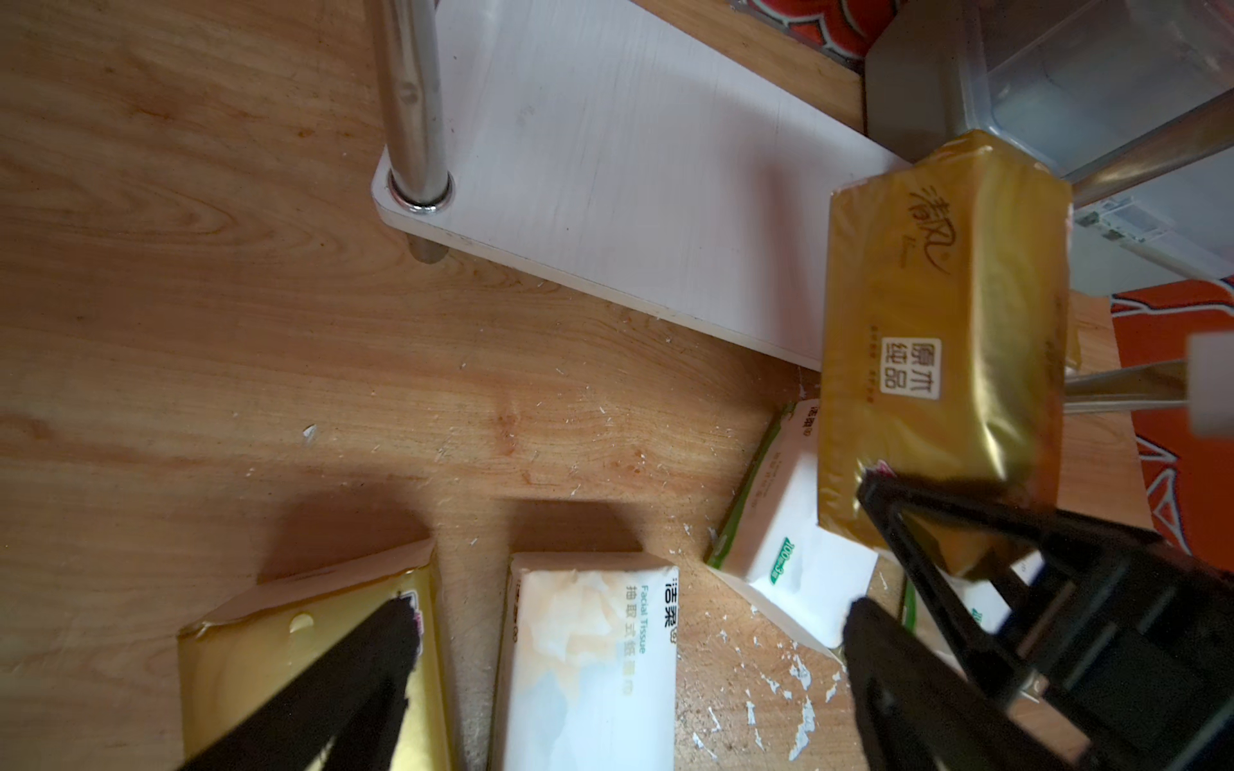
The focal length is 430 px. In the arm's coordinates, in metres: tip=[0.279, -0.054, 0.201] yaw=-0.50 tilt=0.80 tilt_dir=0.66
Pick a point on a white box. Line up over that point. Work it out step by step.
White box: pixel (589, 635)
Where the gripper would land: (508, 537)
Error right in the image ≈ 0.035 m
Error up in the image ≈ -0.040 m
Image right, in the arm's axes = (cos(yaw), sin(yaw)) = (cos(-0.50), sin(-0.50)) = (0.878, -0.479)
Image up, in the arm's axes = (-sin(yaw), cos(yaw)) = (0.479, 0.878)
Move = error right * image right + error up * image up = 0.035 * (0.878, -0.479) + (-0.040) * (0.479, 0.878) = (0.012, -0.052) m
New position = tip + move = (0.279, -0.054) + (0.012, -0.052) = (0.291, -0.106) m
Length of the move = sqrt(0.012^2 + (-0.052)^2) = 0.053 m
Lined up already (within 0.02 m)? 0.053 >= 0.02, so no
